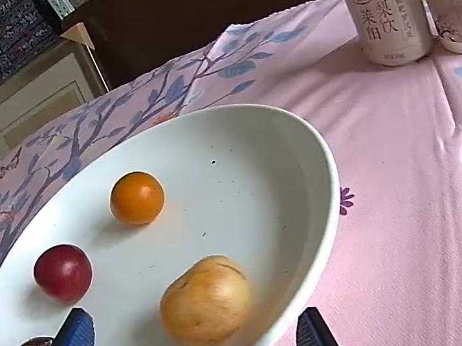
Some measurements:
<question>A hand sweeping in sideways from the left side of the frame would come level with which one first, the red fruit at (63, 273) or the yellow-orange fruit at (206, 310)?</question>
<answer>the red fruit</answer>
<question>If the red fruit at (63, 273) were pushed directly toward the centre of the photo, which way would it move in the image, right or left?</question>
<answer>right</answer>
